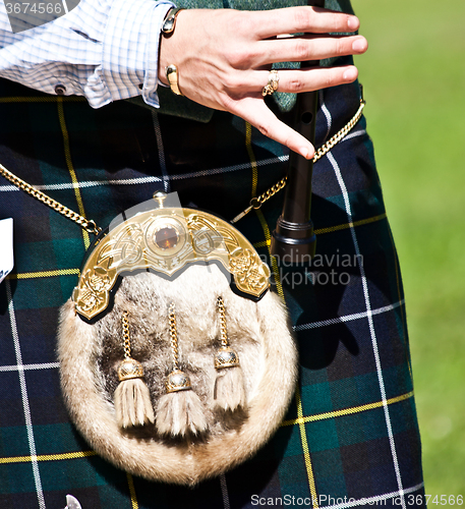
The sporran tassel at (179,397) and the fur sporran at (176,347) are 4.3 cm apart.
The camera is separated from the ornate metal ornament at (166,252) by 75.0 cm.
In camera coordinates, the fur sporran at (176,347) has a depth of 75.4 cm.
The estimated depth of the sporran tassel at (179,397) from the camera is 73.8 cm.
Pixel (324,327) lies at roughly 80.9 cm from the camera.
Pixel (163,165) has a depth from the camera of 76.3 cm.
